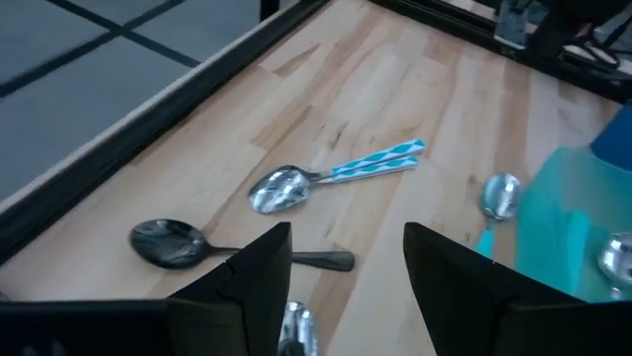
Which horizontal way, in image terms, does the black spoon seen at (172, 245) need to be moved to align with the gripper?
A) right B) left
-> A)
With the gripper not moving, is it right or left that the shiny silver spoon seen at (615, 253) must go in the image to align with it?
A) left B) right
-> A)
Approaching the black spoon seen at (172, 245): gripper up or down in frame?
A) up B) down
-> B)
